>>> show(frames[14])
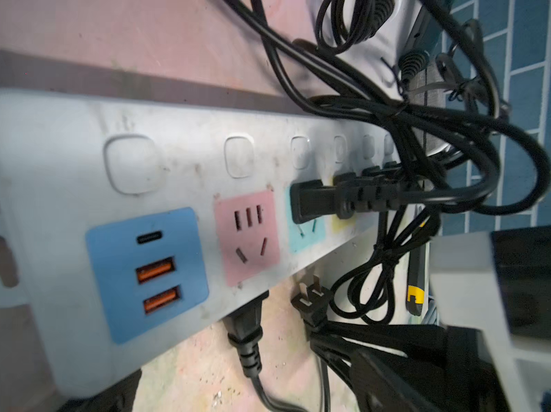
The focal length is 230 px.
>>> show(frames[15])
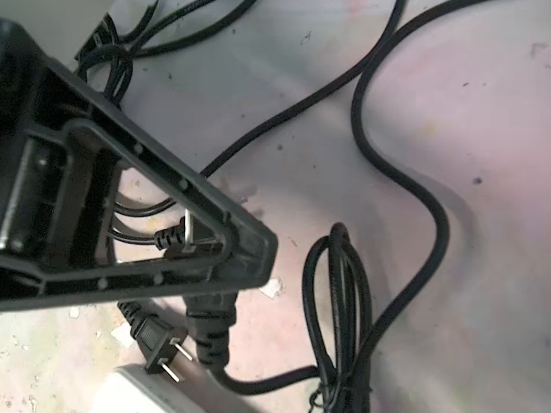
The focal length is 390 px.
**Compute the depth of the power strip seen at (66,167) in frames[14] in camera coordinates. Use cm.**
5.6

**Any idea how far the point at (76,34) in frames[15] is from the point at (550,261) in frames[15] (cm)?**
20.5

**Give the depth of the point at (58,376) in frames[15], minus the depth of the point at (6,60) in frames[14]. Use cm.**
15.6

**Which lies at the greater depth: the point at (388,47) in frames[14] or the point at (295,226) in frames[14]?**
point at (388,47) in frames[14]

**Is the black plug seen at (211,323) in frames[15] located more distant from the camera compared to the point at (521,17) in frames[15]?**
No.

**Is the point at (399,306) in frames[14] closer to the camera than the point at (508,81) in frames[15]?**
No.

